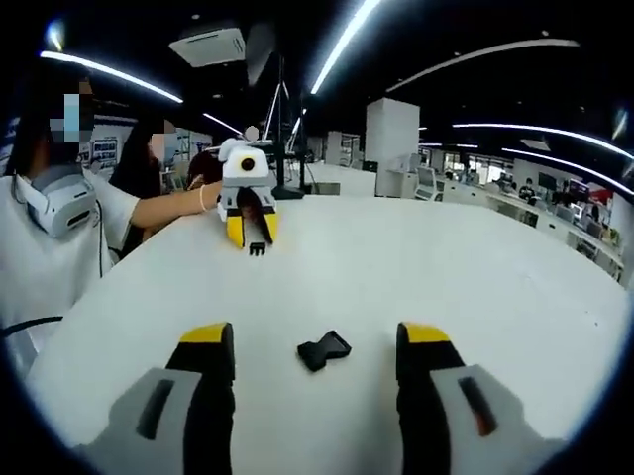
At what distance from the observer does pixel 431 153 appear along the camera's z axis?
16.106 ft

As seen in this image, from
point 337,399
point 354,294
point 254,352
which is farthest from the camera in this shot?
point 354,294

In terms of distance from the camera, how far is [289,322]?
14.5 centimetres

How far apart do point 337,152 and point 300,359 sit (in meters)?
5.905

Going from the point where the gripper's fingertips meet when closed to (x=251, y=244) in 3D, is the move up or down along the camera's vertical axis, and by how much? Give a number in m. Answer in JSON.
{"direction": "up", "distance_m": 0.044}

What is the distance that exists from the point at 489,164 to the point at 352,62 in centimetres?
395.4

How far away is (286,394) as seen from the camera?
89mm

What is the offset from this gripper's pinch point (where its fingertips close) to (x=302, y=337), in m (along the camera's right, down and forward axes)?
(-0.021, 0.014, 0.004)

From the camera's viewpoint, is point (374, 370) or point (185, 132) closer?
point (374, 370)

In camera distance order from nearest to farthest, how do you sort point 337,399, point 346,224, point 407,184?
1. point 337,399
2. point 346,224
3. point 407,184

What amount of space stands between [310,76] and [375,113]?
180.9 cm

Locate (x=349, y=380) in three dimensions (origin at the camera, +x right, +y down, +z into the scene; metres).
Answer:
(0.019, 0.083, 0.099)

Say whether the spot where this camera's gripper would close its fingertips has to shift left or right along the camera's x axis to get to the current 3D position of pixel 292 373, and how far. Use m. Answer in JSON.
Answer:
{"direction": "left", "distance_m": 0.025}

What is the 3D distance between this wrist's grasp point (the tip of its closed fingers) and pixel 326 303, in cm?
4.0

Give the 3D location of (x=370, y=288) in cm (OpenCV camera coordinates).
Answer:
(5.1, 4.9, 18.9)

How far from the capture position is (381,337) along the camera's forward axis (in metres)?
0.131

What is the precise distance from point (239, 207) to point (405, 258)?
0.812 ft

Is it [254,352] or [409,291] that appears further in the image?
[409,291]

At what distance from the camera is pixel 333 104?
4938 mm

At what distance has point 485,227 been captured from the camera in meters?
0.425

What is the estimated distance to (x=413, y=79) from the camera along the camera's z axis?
2.798m

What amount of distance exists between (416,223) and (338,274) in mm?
283

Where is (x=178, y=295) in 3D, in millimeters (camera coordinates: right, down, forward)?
(-128, 55, 158)

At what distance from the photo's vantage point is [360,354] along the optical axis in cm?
11.7

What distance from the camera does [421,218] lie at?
1.479ft

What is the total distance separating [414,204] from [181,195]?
0.653 metres
